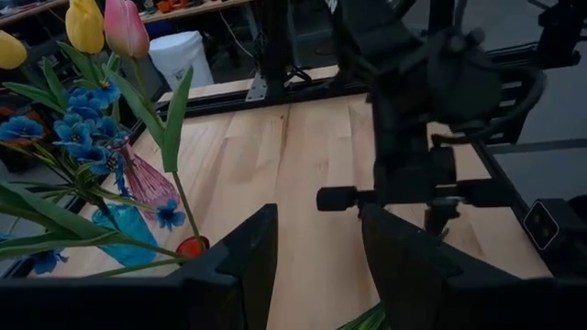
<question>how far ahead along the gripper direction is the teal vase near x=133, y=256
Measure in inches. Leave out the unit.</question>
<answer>10.2</answer>
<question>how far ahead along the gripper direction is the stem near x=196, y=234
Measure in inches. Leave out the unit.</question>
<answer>6.7</answer>
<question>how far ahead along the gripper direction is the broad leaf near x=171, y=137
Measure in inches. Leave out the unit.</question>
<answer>6.4</answer>
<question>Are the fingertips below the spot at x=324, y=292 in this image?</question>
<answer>no</answer>
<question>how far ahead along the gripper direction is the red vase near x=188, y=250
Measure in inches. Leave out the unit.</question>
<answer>6.6</answer>
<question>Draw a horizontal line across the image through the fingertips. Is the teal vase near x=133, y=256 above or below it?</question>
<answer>below</answer>
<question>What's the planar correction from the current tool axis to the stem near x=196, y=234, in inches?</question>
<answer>left by 4.5 and down by 4.6</answer>
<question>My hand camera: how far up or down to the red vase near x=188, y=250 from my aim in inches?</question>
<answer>down by 5.3</answer>
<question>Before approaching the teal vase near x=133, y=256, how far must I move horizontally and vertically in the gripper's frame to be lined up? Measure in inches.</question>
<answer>left by 9.6 and down by 8.3</answer>
